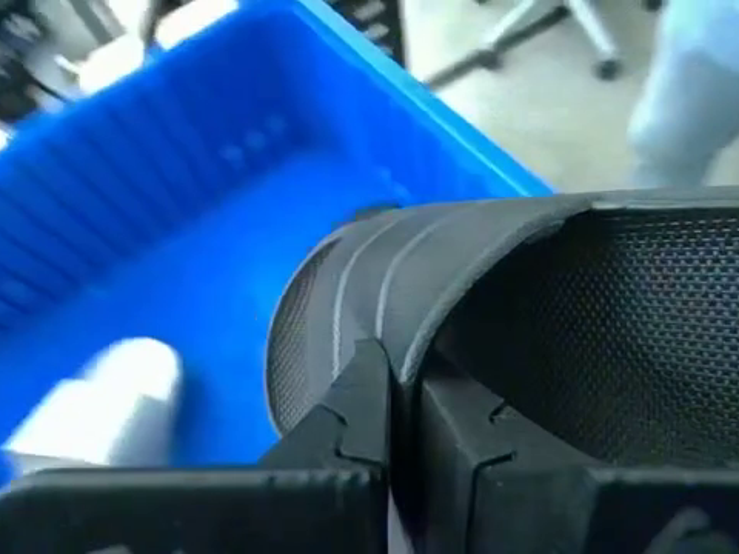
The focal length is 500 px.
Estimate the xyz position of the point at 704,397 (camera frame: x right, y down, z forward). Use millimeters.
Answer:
(97, 35, 146)

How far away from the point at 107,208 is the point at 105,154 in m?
0.064

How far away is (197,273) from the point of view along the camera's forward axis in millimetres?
580

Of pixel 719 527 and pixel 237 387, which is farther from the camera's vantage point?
pixel 237 387

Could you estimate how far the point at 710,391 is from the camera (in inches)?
5.70

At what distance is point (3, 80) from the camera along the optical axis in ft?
2.012

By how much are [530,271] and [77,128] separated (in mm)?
462

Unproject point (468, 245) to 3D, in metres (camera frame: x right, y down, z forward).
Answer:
(0.020, -0.006, 0.101)

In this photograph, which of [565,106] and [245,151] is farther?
[565,106]

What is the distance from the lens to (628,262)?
0.144m

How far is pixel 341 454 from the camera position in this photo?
60 mm

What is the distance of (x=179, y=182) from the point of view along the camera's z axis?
1.823 ft

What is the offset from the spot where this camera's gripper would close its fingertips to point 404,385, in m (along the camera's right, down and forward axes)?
(-0.002, -0.001, -0.021)

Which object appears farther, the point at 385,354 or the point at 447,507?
the point at 385,354

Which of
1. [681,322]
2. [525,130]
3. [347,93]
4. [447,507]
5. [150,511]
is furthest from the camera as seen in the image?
[525,130]

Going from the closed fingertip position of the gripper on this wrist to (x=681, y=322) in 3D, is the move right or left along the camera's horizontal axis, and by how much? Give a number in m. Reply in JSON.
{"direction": "right", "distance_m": 0.081}

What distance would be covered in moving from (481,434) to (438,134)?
35.0cm

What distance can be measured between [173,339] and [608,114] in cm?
167.3

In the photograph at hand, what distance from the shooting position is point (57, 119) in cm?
44.3

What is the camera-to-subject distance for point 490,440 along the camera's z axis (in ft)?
0.211

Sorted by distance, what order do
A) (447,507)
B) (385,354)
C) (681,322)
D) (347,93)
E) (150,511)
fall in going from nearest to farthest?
(150,511) → (447,507) → (385,354) → (681,322) → (347,93)

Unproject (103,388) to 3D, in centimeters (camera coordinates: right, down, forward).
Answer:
(-23.6, 9.9, 43.4)

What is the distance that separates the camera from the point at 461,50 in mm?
1961

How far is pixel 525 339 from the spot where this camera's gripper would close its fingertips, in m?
0.064

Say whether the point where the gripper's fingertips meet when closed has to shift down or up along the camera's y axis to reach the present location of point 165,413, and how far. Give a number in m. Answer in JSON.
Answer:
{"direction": "down", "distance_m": 0.103}

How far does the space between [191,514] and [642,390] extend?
0.153 m

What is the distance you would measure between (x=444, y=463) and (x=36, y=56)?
76.8cm
